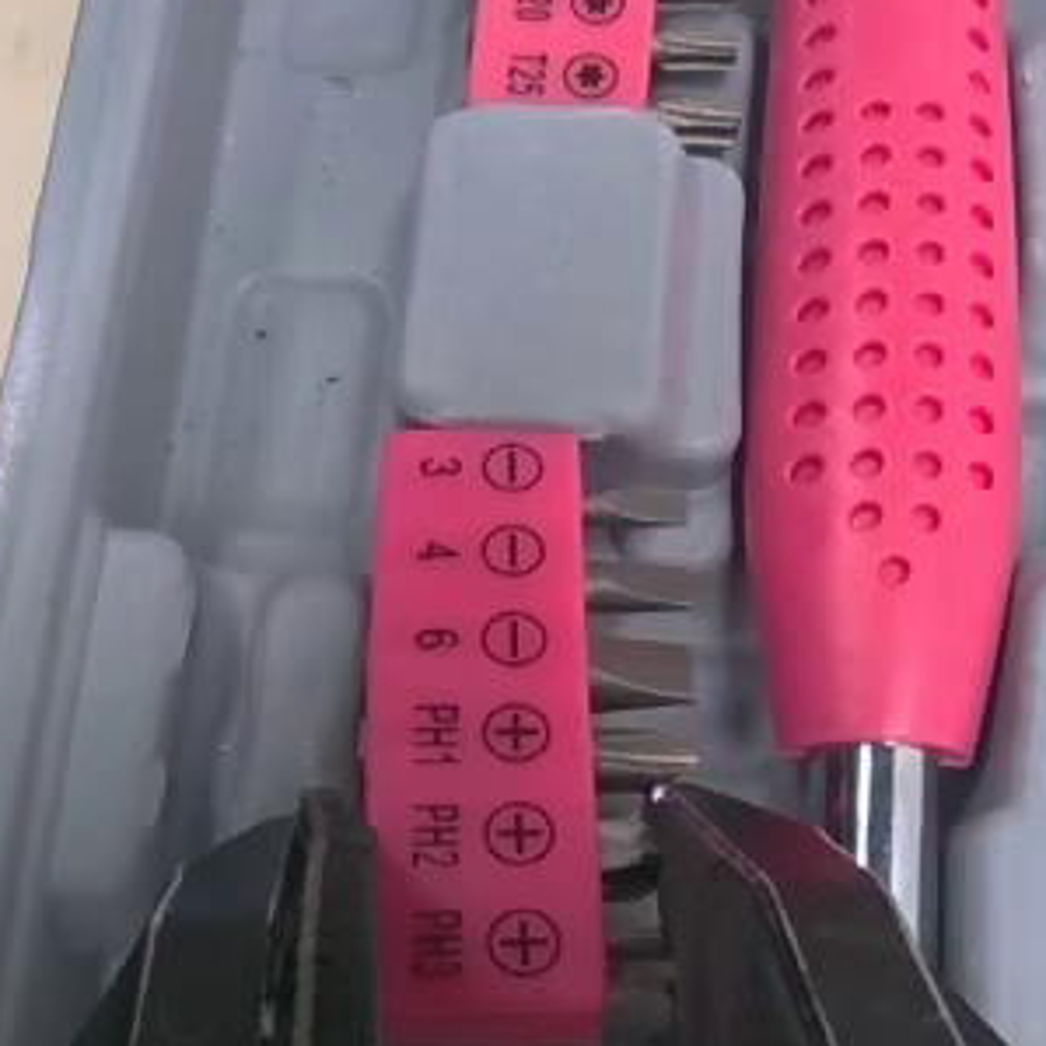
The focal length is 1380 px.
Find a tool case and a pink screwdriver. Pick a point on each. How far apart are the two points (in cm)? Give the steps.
Tool case: pixel (152, 683), depth ≈ 11.2 cm
Pink screwdriver: pixel (883, 369), depth ≈ 10.6 cm
Difference across the image ≈ 6.2 cm
Depth difference = 11.2 - 10.6 = 0.6 cm
Straight-line distance = sqrt(difference across the image^2 + depth difference^2) = sqrt(6.2^2 + 0.6^2) = 6.2 cm
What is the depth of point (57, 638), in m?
0.110
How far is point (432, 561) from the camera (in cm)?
10.6
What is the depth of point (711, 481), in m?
0.114
